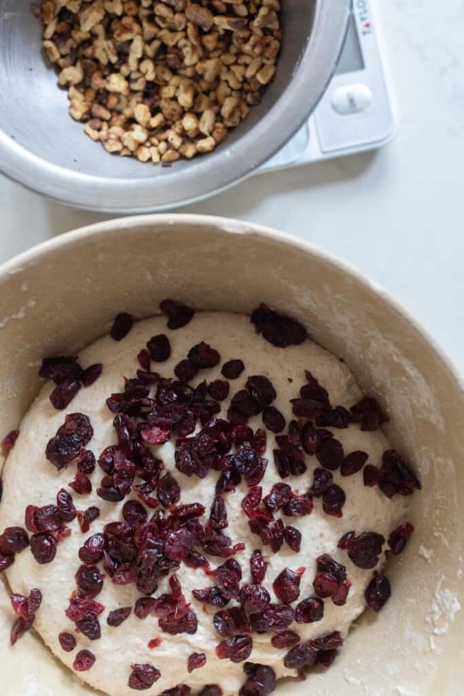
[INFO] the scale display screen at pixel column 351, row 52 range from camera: 733 millimetres
